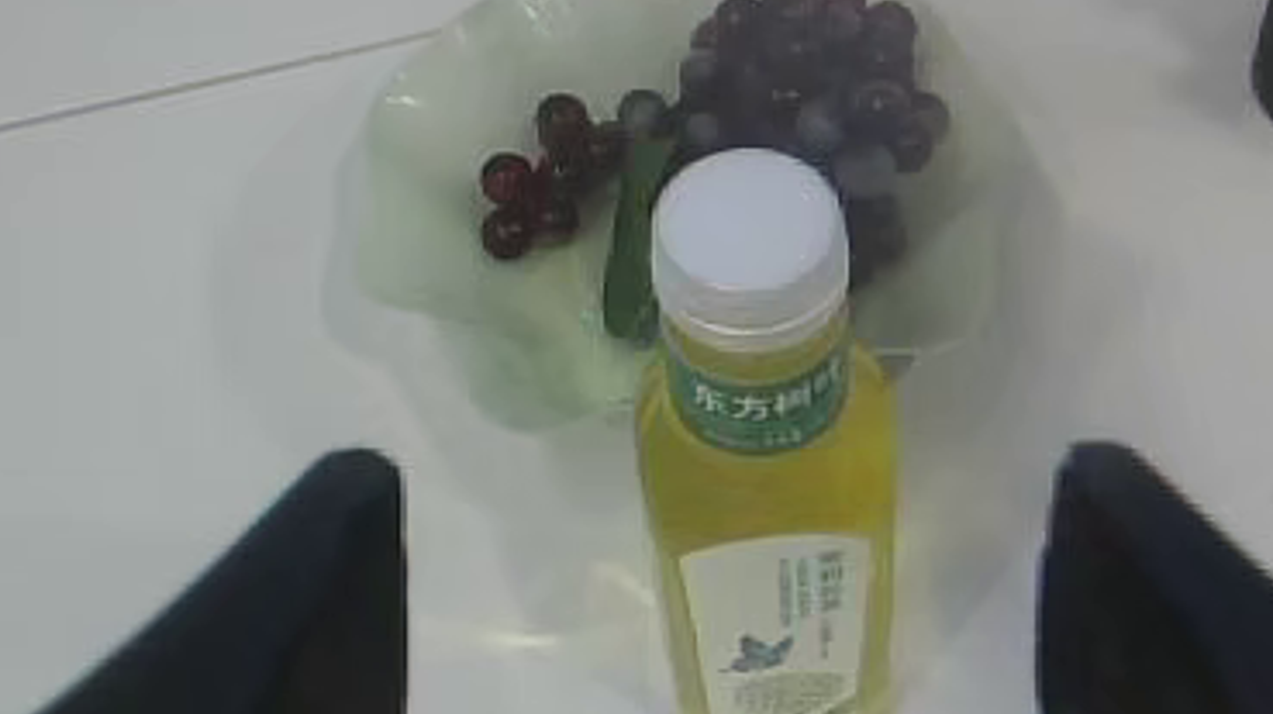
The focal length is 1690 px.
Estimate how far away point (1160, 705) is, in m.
0.094
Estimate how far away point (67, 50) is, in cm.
68.4
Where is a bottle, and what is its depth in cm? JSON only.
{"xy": [764, 412], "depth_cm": 35.9}
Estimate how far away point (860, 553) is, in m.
0.389
